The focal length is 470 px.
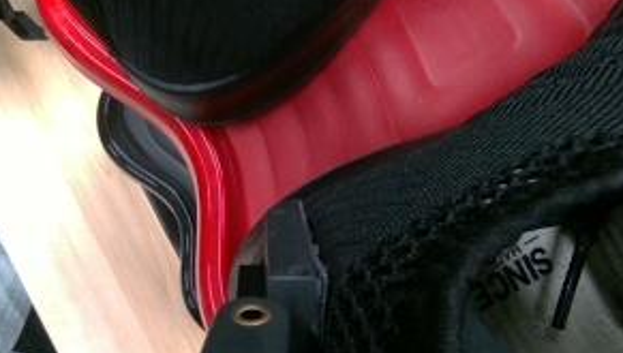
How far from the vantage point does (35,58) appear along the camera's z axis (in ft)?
1.611

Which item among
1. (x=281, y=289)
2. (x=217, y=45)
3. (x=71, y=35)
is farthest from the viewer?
(x=71, y=35)

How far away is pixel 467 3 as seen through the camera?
0.666 feet

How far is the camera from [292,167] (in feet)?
0.699

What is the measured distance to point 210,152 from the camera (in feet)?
0.682

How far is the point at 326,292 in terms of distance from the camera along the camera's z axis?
82mm

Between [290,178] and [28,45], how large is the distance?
43.2 centimetres

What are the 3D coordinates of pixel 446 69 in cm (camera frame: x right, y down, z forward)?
(5.6, -4.4, 20.2)

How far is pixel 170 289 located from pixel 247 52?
0.389m

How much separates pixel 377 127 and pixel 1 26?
481mm

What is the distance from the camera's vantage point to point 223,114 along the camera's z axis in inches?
7.60

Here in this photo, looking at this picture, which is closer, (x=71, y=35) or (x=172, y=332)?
(x=71, y=35)

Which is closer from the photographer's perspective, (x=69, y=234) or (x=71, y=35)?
(x=71, y=35)

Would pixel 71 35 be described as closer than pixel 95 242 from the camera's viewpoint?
Yes

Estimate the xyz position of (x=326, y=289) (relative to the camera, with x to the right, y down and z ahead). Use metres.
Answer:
(0.003, 0.020, 0.082)

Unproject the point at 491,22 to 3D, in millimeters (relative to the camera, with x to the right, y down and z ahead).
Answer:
(73, -63, 201)

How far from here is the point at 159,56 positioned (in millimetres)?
156

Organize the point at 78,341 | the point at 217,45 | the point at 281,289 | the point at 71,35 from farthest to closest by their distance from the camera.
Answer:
1. the point at 78,341
2. the point at 71,35
3. the point at 217,45
4. the point at 281,289

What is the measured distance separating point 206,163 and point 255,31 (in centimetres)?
7.5

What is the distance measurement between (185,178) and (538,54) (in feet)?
0.958

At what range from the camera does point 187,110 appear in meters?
0.183

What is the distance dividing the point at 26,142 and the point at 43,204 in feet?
0.227

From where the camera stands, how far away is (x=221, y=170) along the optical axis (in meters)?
0.209
